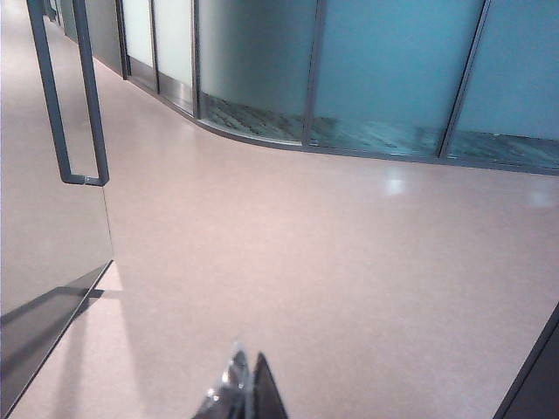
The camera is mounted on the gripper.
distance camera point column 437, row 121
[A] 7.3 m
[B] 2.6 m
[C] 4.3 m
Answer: B
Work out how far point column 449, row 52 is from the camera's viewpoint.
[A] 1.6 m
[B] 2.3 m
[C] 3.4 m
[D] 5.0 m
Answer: B
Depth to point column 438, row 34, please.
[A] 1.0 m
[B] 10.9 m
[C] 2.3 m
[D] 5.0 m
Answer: C
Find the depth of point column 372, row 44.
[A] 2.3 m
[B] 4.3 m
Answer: A
